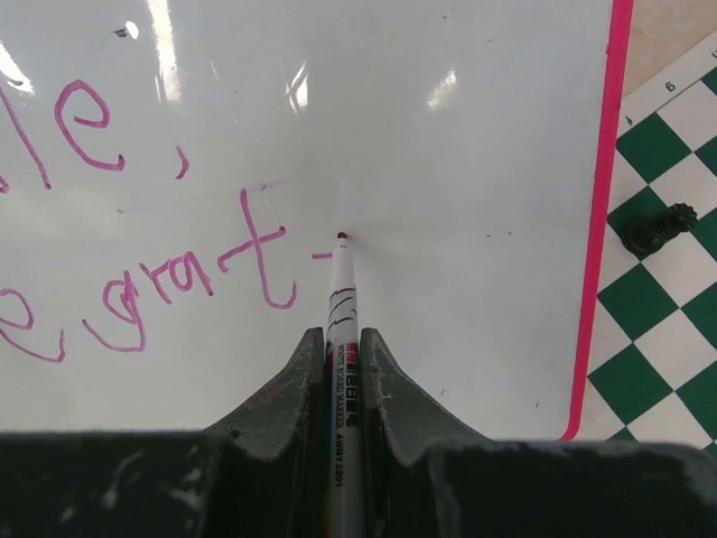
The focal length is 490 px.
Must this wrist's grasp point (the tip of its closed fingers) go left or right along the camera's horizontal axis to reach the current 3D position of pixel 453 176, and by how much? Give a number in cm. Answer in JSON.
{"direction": "right", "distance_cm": 3.9}

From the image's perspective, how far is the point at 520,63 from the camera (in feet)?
0.521

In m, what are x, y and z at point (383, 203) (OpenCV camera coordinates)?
(0.010, -0.026, 0.191)

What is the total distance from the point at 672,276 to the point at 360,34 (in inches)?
10.51

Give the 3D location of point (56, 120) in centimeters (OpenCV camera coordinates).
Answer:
(-11.0, -5.4, 17.5)

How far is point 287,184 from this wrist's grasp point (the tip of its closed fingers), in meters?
0.071

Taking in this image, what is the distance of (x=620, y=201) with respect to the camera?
12.67 inches

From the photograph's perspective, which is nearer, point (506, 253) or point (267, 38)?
point (267, 38)

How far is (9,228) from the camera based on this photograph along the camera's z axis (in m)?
0.203

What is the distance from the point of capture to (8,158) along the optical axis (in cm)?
18.4

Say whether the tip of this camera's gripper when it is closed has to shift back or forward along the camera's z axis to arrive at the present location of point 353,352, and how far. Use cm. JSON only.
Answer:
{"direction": "back", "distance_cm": 2.8}

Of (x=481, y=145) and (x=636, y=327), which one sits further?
(x=636, y=327)

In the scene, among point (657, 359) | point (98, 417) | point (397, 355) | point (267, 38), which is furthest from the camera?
point (657, 359)

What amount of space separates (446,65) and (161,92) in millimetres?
98

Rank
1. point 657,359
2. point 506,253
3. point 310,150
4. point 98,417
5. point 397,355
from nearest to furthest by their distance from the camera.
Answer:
point 310,150, point 506,253, point 397,355, point 98,417, point 657,359

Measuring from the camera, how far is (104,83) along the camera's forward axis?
0.548 ft

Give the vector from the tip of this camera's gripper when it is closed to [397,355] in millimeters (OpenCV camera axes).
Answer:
(22, 21, 89)

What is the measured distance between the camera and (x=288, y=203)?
192mm

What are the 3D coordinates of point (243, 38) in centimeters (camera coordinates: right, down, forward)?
(-3.7, -7.5, 15.7)

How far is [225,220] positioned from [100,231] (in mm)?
55

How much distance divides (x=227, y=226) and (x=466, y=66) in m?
0.110

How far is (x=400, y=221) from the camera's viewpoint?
19.5 centimetres

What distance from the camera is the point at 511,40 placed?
0.155 meters

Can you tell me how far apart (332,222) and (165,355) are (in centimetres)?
11.7

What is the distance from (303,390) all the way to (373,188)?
0.364 ft

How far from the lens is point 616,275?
0.315 m

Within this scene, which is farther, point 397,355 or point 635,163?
point 635,163
